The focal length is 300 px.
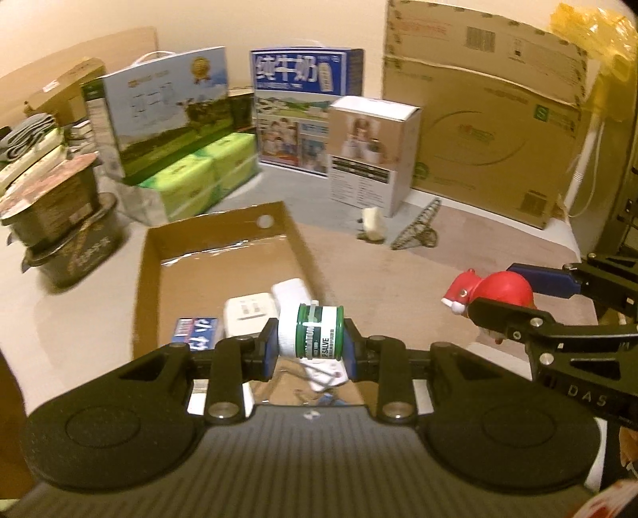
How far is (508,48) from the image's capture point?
335 mm

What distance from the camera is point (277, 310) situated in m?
0.340

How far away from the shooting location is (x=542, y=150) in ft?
1.325

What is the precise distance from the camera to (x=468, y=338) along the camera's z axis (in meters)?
0.325

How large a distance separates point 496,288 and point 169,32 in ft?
6.319

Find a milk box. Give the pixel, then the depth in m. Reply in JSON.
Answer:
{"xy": [302, 111], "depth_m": 0.561}

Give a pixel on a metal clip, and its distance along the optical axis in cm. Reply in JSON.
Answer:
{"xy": [417, 233], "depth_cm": 44.3}

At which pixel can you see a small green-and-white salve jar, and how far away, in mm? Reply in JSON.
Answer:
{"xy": [314, 330], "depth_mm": 133}

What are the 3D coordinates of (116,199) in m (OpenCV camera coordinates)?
(-0.346, -0.092, 0.443)

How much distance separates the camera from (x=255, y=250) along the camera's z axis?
450mm

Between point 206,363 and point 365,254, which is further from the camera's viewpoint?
point 365,254

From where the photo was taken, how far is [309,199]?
56.6cm

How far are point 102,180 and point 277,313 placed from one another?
1.538 ft

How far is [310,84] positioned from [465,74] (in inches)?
11.63

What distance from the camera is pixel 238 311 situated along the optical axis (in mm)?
326

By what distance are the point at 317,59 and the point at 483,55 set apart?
30.8cm

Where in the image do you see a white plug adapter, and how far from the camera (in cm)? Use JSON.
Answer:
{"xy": [249, 313], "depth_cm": 32.4}

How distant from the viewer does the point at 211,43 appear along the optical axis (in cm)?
120.3

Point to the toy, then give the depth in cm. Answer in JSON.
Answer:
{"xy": [490, 290], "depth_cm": 16.4}

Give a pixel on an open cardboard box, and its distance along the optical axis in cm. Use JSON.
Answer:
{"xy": [223, 231], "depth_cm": 43.8}

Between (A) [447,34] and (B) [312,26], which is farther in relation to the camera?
(B) [312,26]

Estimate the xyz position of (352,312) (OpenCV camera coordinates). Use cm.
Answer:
(5.3, 7.7, 36.5)

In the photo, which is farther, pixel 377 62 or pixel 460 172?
pixel 377 62
